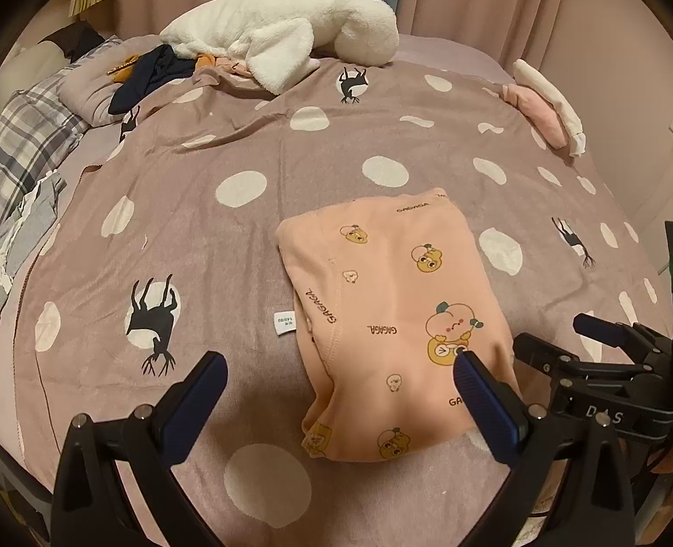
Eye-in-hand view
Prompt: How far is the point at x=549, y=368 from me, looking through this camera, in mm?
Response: Approximately 109mm.

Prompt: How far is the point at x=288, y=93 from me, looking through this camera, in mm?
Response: Approximately 412mm.

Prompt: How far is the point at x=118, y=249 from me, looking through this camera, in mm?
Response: Approximately 244mm.

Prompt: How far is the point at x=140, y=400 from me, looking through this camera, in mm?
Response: Approximately 166mm.

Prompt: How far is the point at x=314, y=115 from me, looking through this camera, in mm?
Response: Approximately 404mm.

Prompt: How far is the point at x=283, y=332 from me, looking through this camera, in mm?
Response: Approximately 210mm.

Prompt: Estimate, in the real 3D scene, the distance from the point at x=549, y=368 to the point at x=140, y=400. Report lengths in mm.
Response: roughly 297mm

